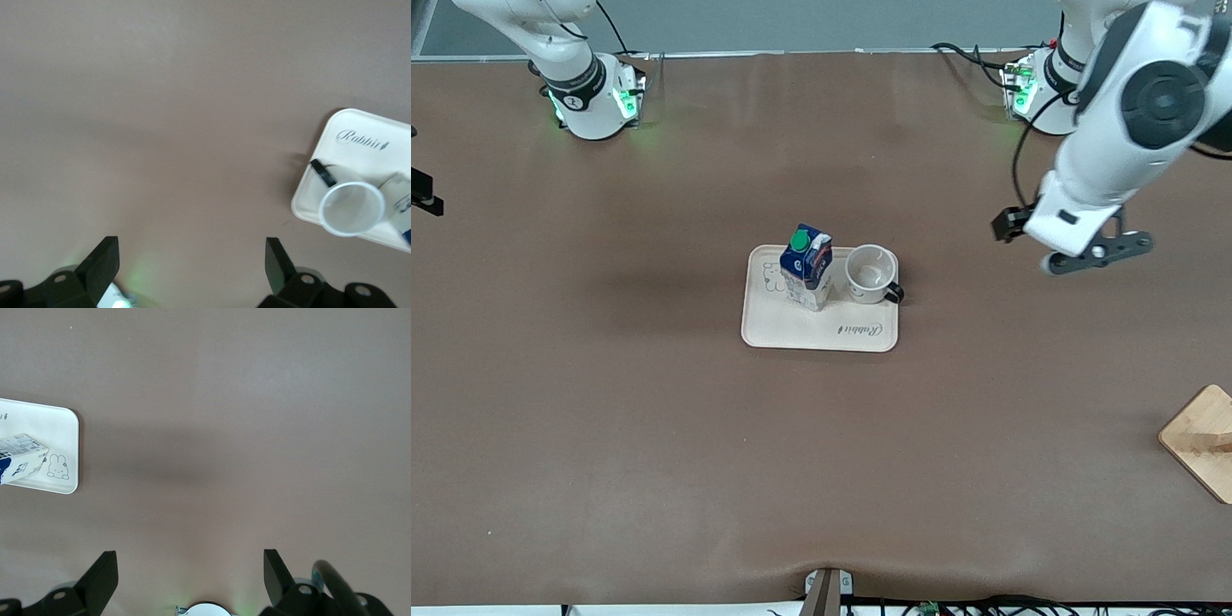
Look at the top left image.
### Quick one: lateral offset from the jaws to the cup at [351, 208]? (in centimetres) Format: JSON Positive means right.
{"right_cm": 26.4}

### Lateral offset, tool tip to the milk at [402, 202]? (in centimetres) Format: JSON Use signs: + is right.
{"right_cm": 32.0}

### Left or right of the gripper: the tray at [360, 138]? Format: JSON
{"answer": "right"}

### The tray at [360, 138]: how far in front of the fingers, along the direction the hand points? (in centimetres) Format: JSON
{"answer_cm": 27.0}

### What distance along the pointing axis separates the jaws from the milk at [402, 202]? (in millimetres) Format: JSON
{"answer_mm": 229}

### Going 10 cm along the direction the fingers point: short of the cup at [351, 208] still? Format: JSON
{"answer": true}

